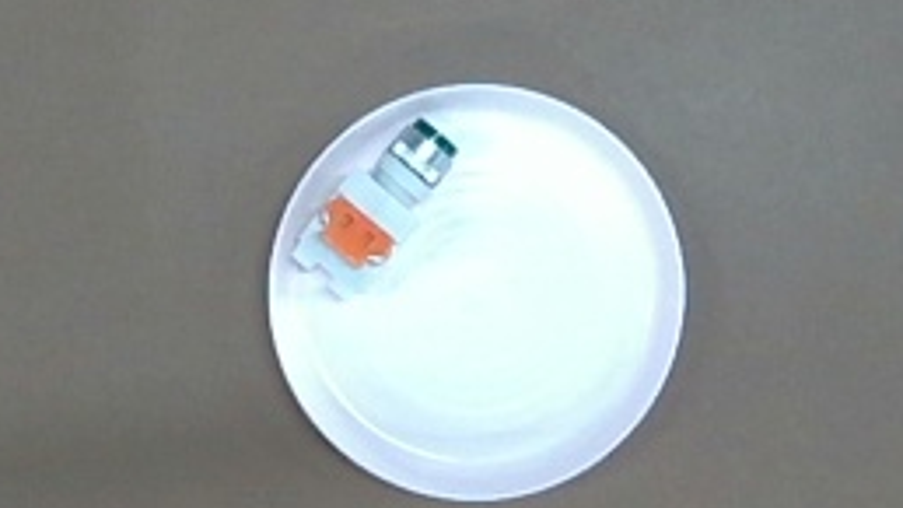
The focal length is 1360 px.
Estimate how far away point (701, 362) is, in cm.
62.0
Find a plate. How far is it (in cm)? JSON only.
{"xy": [498, 359], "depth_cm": 61.8}
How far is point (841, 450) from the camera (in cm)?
62.3
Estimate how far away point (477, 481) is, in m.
0.616
